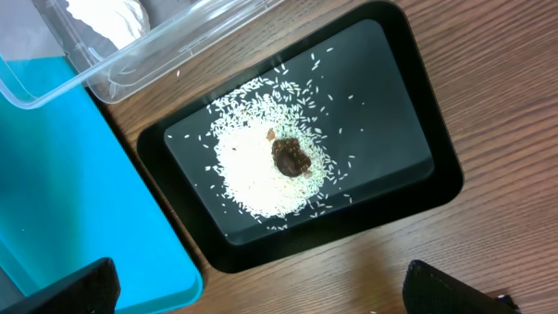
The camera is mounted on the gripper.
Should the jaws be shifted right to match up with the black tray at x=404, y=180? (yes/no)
Yes.
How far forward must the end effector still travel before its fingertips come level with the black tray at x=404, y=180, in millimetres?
203
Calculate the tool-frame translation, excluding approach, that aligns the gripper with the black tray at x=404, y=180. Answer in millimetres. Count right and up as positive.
(148, -70)
